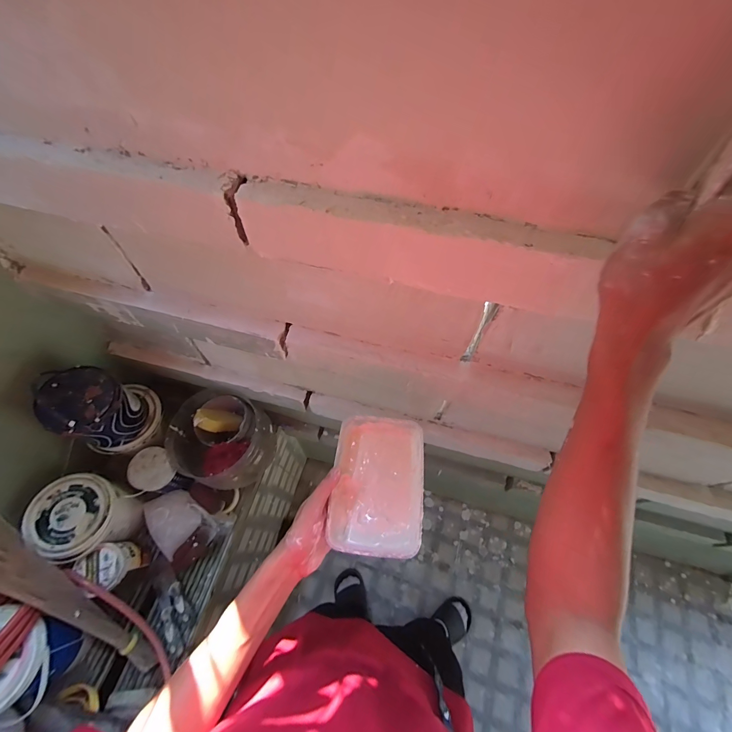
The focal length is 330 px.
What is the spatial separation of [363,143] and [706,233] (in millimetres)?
269

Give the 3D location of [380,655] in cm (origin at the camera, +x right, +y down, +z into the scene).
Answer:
(1.9, 38.6, 44.1)

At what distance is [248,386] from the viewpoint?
864 mm

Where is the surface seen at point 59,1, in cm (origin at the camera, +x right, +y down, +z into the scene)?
(-26.7, -31.7, 28.8)

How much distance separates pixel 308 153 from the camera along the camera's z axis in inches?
13.20

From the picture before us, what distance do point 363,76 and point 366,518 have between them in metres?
0.461

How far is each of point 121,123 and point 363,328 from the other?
0.396 meters

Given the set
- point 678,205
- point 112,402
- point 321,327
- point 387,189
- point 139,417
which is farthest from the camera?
point 139,417

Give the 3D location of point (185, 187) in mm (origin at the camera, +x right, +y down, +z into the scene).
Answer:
(-210, -207, 385)

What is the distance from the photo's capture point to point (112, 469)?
1.049 metres

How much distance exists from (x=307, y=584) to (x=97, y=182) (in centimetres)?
138.3

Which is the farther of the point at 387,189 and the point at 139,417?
the point at 139,417

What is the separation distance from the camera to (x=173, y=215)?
1.338ft

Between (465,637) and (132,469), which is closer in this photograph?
(132,469)

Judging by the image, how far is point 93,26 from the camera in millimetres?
300

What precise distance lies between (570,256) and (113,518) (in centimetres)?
102.3

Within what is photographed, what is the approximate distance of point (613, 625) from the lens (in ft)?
0.877

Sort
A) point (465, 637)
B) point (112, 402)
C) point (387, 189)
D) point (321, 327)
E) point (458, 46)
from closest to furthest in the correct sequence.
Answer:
1. point (458, 46)
2. point (387, 189)
3. point (321, 327)
4. point (112, 402)
5. point (465, 637)

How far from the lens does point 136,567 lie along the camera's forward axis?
0.794 m

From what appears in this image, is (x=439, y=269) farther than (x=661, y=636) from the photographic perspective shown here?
No

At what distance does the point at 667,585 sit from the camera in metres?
1.312

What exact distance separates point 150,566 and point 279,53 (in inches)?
42.83

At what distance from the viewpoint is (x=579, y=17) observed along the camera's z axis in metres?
0.220
